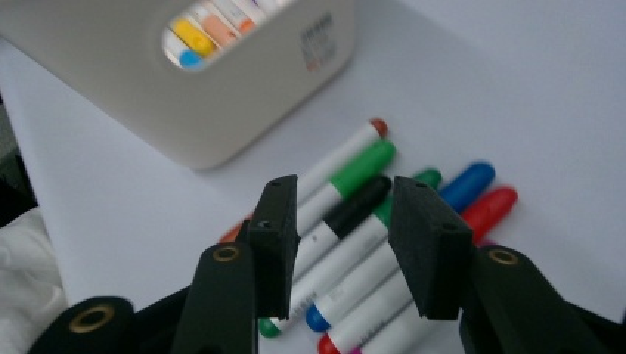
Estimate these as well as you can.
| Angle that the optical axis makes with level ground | 63 degrees |
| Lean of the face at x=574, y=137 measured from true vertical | 90 degrees |
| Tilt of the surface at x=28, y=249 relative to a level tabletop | 4 degrees |
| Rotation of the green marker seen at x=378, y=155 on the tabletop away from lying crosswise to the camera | 38 degrees |
